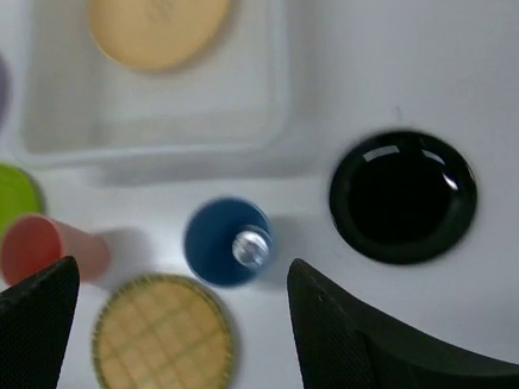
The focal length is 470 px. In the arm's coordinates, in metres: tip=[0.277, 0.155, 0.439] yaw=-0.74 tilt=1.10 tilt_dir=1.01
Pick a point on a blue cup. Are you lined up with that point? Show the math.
Blue cup: at (227, 236)
Going straight down, the gripper lands at: (314, 293)
Gap right in the image ≈ -0.088 m
Gap up in the image ≈ 0.063 m
Image right, in the arm's axes = (cos(yaw), sin(yaw)) = (cos(-0.74), sin(-0.74)) = (0.738, -0.674)
Image up, in the arm's axes = (-sin(yaw), cos(yaw)) = (0.674, 0.738)
Move = gap right × image right + gap up × image up = -0.088 × (0.738, -0.674) + 0.063 × (0.674, 0.738) = (-0.022, 0.106) m
Target = tip + move = (0.277, 0.155) + (-0.022, 0.106) = (0.255, 0.261) m
Distance to move = √((-0.022)² + 0.106²) = 0.108 m
Lined up (within 0.02 m)? 0.108 ≥ 0.02, so no
